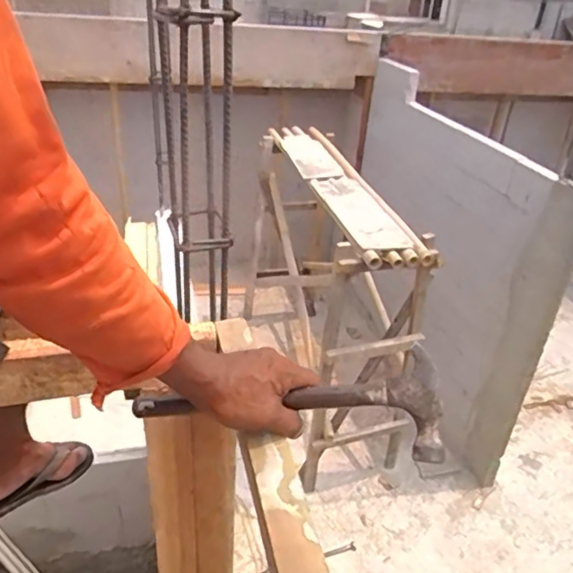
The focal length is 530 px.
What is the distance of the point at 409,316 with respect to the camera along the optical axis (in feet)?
7.942

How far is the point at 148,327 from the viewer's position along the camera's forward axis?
40.6 centimetres

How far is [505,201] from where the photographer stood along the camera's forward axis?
8.223 ft

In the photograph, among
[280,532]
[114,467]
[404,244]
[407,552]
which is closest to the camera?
[280,532]

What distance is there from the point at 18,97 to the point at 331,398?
0.326 metres

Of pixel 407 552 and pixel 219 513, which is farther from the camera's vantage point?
pixel 407 552

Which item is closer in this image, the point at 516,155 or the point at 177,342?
the point at 177,342

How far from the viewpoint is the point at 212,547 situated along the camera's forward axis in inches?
29.47

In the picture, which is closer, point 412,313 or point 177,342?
point 177,342

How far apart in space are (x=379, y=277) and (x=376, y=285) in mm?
65

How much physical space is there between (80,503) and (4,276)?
233.7cm

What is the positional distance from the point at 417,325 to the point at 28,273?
2166 mm

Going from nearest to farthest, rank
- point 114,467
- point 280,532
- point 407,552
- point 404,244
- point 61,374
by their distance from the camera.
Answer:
1. point 280,532
2. point 61,374
3. point 404,244
4. point 114,467
5. point 407,552

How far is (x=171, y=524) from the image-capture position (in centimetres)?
71.2

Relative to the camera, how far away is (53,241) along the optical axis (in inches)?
13.17

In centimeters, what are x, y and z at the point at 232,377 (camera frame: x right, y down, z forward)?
(-4.6, 7.7, 45.4)

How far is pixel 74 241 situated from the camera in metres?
0.343

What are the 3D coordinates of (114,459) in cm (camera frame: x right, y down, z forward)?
(-75.4, 75.7, 233.9)

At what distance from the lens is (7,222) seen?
1.026 ft

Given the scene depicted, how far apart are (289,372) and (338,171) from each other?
7.682ft

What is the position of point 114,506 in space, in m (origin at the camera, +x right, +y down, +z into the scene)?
(-0.755, 0.968, 2.349)

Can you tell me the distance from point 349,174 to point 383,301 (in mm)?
700

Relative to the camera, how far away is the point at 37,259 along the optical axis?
33.4 cm
